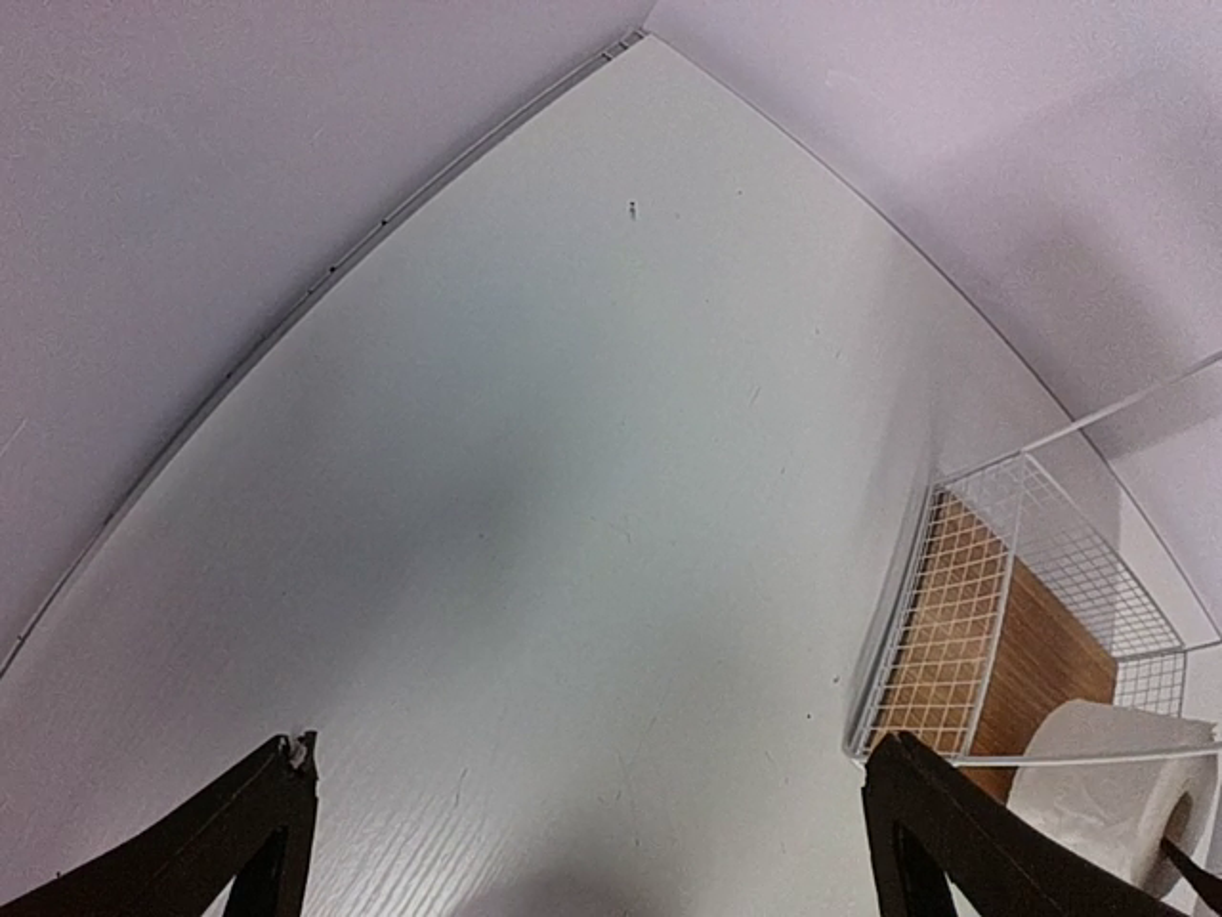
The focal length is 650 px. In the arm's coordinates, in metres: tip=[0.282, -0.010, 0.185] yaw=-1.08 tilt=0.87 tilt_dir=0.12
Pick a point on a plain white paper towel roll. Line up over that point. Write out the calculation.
Plain white paper towel roll: at (1100, 831)
Where the gripper would land: (418, 714)
Error right in the picture ≈ 0.335 m
Error up in the picture ≈ -0.101 m
Picture right, in the arm's axes = (cos(yaw), sin(yaw)) = (cos(-1.08), sin(-1.08)) = (0.471, -0.882)
Picture up, in the arm's axes = (-sin(yaw), cos(yaw)) = (0.882, 0.471)
Move = error right × picture right + error up × picture up = 0.335 × (0.471, -0.882) + (-0.101) × (0.882, 0.471) = (0.069, -0.343) m
New position = tip + move = (0.282, -0.010) + (0.069, -0.343) = (0.351, -0.353) m
Length of the move = √(0.069² + (-0.343)²) = 0.350 m
Already lined up (within 0.02 m)? 0.350 ≥ 0.02, so no
